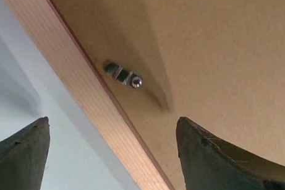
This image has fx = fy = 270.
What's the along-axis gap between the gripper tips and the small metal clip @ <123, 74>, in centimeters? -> 2.1
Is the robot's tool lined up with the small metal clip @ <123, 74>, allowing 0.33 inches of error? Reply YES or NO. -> NO.
